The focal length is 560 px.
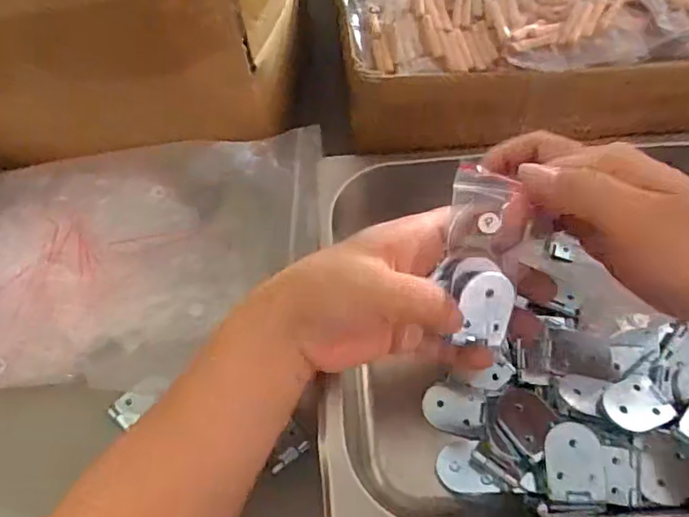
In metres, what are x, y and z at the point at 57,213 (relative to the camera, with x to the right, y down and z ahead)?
(-0.215, -0.034, 0.409)

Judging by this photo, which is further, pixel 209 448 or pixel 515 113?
pixel 515 113

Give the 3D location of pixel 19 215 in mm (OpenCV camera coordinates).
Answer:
(-239, -31, 401)

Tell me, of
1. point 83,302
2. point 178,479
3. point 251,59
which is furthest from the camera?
point 83,302

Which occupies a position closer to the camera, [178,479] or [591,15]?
[178,479]

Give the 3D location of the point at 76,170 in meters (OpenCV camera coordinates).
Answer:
(-0.203, -0.067, 0.414)

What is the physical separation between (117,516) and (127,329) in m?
0.148

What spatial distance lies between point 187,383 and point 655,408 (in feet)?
0.916

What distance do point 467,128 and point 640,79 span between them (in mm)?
114

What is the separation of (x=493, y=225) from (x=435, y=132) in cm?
14.1

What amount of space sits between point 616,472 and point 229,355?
0.232 m

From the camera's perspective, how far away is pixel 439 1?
38.6 cm

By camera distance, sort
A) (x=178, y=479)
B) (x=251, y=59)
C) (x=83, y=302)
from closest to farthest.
(x=178, y=479), (x=251, y=59), (x=83, y=302)

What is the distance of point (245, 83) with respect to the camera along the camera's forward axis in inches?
15.02

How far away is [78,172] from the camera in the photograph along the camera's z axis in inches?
16.33

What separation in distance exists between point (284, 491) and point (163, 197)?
0.754 feet

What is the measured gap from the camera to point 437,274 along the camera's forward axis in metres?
0.316

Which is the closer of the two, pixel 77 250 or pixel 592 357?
pixel 592 357

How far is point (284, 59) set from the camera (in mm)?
421

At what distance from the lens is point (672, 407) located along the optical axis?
0.352 metres

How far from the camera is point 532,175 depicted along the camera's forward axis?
27.6cm

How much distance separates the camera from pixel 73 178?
413 mm

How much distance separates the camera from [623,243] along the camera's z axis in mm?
266
